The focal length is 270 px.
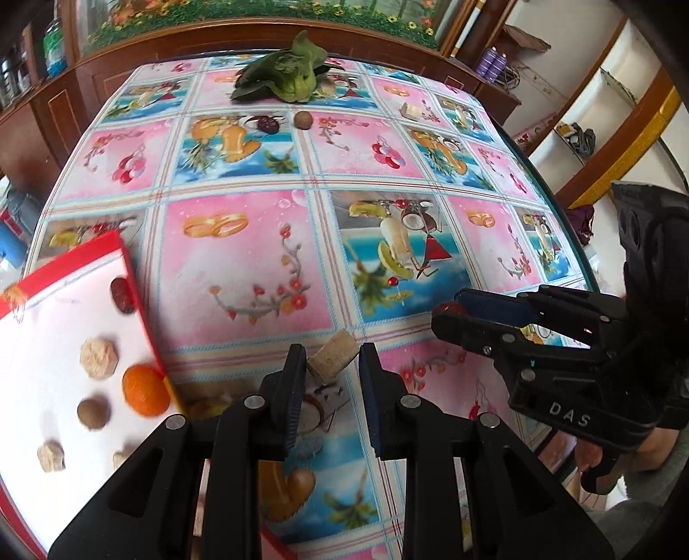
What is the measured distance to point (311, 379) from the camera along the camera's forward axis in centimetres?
16.4

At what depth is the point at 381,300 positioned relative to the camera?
201 mm

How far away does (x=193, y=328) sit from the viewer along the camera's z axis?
15.9cm

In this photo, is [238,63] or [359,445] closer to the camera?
[359,445]

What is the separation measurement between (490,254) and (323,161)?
209 mm

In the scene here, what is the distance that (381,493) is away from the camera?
138mm

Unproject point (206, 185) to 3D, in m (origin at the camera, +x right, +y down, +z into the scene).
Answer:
(-0.113, -0.088, 0.208)

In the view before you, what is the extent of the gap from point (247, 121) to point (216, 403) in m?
0.292

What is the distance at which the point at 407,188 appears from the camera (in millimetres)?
265

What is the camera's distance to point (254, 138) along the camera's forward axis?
248 millimetres

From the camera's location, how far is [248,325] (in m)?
0.170

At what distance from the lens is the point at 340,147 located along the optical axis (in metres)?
0.270

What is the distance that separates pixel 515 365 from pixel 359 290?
0.127 metres

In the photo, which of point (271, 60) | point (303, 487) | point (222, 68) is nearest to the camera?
point (303, 487)

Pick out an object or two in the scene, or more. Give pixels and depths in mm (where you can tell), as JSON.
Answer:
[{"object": "dark date", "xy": [268, 124], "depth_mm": 245}, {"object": "pale chunk", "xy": [411, 111], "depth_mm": 333}, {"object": "red date", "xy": [123, 294], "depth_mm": 135}, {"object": "red-rimmed white tray", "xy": [52, 328]}, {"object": "beige dried fruit chunk", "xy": [334, 356], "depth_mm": 109}, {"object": "brown round fruit", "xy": [302, 119], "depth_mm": 258}]

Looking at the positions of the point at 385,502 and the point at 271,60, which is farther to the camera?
the point at 271,60

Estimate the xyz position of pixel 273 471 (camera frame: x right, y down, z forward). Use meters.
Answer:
(-0.036, 0.118, 0.132)

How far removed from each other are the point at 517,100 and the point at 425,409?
6.178 ft
